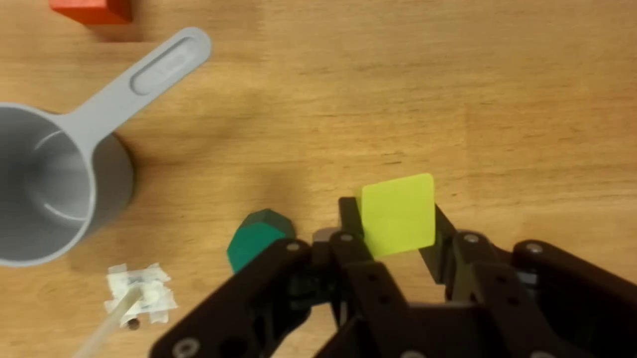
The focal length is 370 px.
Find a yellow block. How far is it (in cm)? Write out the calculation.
Pixel: (396, 204)
Edges: (362, 222), (434, 208)
Size in the image = sqrt((434 - 362)^2 + (222 - 208)^2) = 73 px
Real size: about 2.8 cm
Distance = focal length * real size / size in the image = 370 * 2.8 / 73 = 14.2 cm
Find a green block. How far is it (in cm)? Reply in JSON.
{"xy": [266, 226], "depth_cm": 21.3}
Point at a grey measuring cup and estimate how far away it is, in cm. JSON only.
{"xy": [65, 160], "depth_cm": 24.3}
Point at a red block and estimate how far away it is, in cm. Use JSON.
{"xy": [107, 16], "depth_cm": 21.7}
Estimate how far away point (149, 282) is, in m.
0.255
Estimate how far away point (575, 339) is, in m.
0.107
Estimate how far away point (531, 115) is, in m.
0.244
